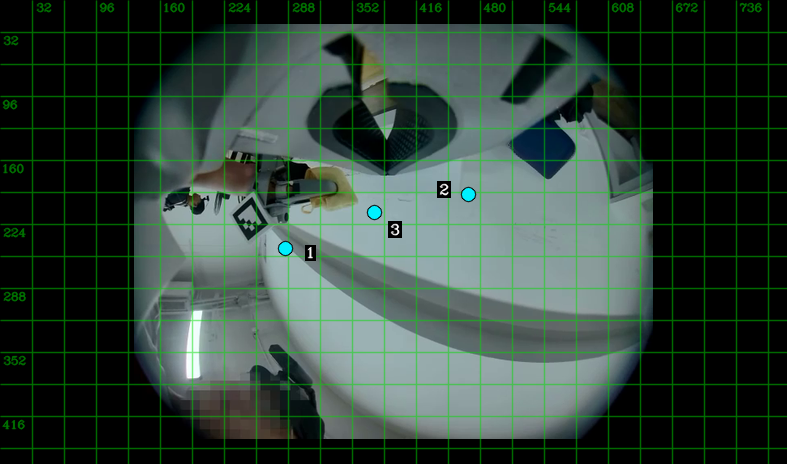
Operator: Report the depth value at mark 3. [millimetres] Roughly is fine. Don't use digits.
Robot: six hundred seventy-seven millimetres
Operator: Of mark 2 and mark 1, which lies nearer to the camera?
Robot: mark 2
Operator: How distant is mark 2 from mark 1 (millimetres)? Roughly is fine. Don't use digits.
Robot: one thousand five hundred fifty-seven millimetres
